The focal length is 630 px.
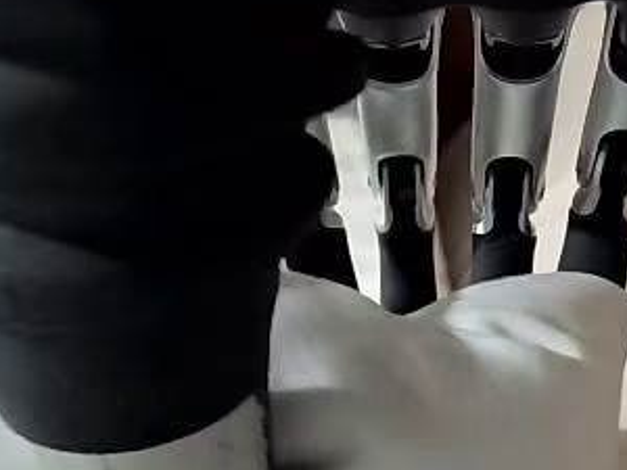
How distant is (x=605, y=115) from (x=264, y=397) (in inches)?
3.38

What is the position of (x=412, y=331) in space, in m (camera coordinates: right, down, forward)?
(0.015, 0.015, 0.097)

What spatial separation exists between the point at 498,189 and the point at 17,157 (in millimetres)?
109

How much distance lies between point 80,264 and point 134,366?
0.037 feet

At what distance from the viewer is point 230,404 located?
0.071 metres

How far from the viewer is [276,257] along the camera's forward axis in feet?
0.215

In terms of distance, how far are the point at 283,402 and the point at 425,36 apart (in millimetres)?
83

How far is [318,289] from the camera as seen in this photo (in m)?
0.096

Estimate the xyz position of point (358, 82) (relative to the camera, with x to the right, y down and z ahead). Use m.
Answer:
(0.005, -0.014, 0.064)

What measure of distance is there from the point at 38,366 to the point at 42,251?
0.012m

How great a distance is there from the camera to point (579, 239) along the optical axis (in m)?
0.133

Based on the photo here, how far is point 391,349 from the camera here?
0.304 feet

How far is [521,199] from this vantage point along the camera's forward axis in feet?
0.467

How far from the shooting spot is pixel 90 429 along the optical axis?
65mm

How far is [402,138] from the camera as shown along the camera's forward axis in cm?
15.2

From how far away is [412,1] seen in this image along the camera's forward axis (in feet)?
0.241

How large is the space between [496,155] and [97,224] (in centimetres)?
10.7

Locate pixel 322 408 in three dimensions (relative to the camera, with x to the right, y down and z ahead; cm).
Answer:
(0.1, 2.4, 8.9)
